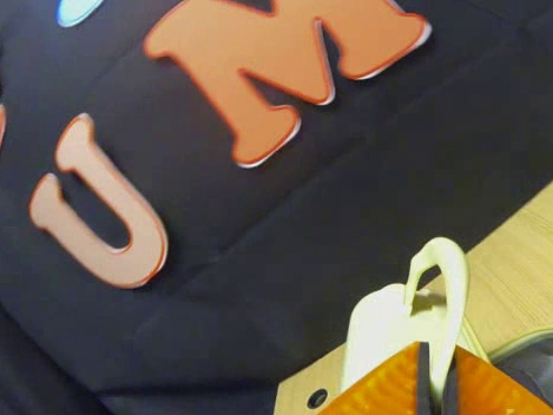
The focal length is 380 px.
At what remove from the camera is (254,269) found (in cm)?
49.3

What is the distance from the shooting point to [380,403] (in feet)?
0.31

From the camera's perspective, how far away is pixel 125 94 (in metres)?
0.41

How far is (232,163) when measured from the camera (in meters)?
0.43

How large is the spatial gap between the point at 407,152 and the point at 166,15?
1.128ft

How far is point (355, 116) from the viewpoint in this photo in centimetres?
40.5

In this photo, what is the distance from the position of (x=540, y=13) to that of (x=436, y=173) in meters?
0.28

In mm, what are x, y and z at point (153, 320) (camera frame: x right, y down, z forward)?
(-211, 194, 552)

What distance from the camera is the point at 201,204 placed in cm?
45.7

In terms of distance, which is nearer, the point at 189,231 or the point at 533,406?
the point at 533,406

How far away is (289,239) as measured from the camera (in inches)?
18.54

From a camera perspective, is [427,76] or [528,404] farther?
[427,76]

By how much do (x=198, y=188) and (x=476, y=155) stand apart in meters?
0.34

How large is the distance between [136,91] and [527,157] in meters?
0.50

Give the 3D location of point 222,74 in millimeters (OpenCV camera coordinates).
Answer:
(-69, -157, 386)

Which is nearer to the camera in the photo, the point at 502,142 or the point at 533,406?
the point at 533,406

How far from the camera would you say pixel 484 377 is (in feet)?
0.32
